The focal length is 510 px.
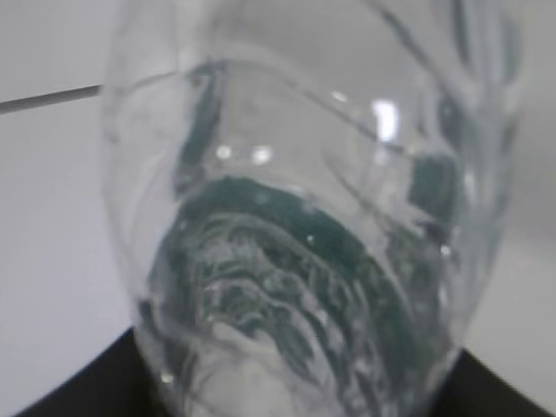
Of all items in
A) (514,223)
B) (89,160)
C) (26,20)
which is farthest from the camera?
(89,160)

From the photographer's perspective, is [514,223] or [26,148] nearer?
[514,223]

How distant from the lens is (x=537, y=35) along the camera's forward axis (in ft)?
0.71

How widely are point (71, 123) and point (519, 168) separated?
0.33 m

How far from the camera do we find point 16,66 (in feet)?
1.20

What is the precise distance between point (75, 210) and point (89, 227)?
21 millimetres

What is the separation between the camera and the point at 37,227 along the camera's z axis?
16.42 inches

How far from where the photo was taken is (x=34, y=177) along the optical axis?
40.3cm

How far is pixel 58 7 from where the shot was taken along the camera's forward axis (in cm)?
37.2

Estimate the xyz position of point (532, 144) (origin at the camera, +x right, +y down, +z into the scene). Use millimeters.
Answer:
(117, -30, 235)

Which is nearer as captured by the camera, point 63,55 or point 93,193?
point 63,55

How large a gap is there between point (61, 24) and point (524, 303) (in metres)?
0.36

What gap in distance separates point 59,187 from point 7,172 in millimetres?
42

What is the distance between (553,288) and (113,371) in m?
0.23

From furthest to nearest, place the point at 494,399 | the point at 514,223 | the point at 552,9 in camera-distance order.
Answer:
the point at 514,223 → the point at 552,9 → the point at 494,399

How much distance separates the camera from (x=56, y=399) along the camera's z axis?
7.6 centimetres

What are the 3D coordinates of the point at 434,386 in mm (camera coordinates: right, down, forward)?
(26, 30, 88)

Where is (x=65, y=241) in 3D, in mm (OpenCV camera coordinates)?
(-179, 28, 438)

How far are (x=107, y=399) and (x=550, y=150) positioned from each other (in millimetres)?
219

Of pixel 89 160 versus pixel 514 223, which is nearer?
pixel 514 223

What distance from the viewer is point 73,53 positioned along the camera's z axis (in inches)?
15.34

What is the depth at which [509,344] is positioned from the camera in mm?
281

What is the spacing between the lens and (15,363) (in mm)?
444
